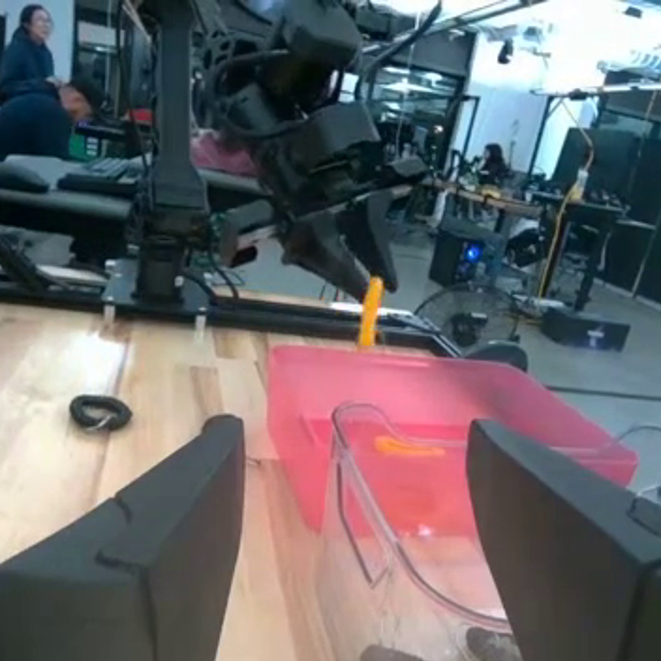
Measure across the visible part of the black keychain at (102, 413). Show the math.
Actual size ≈ 4.8 cm
Edges: (70, 413), (132, 413)
Size in pixels = 132 - 70 = 62 px
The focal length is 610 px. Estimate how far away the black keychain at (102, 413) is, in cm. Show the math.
Distance = focal length * actual size / size in pixels = 610 * 4.8 / 62 = 47.2 cm
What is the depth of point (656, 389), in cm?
362.2
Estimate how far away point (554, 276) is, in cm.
479.7
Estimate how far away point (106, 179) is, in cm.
112.8
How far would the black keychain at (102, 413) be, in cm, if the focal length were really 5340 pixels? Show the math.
Distance = focal length * actual size / size in pixels = 5340 * 4.8 / 62 = 413.4 cm
